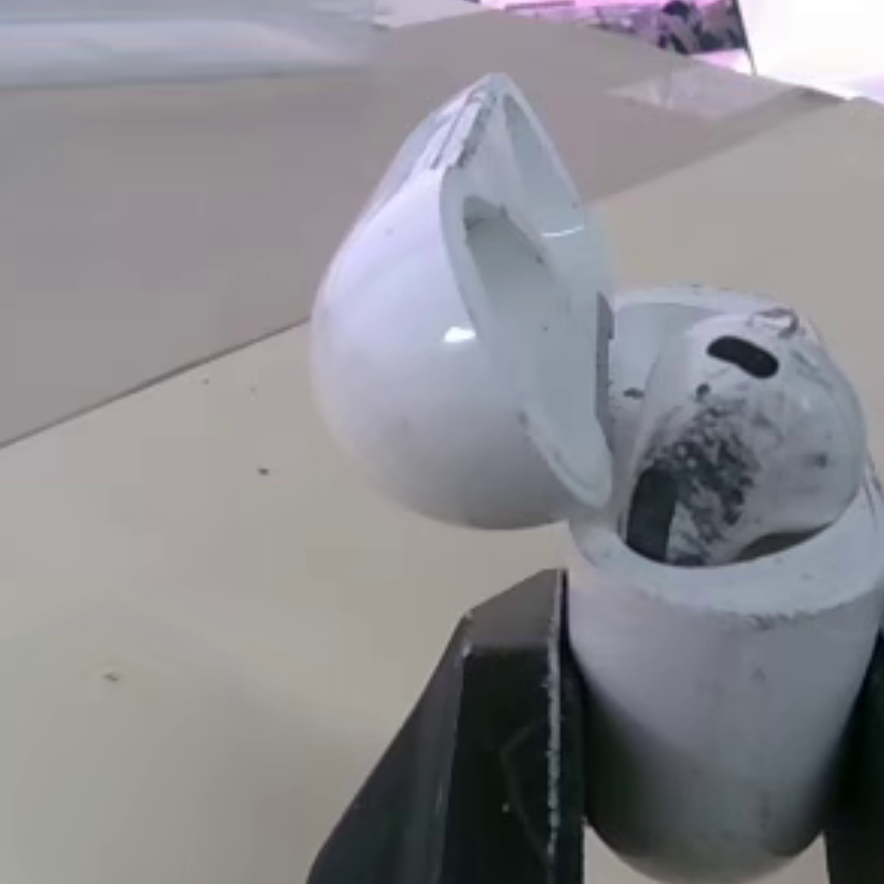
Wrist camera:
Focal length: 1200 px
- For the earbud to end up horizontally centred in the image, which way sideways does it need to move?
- left
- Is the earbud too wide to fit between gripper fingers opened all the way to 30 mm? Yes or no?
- no
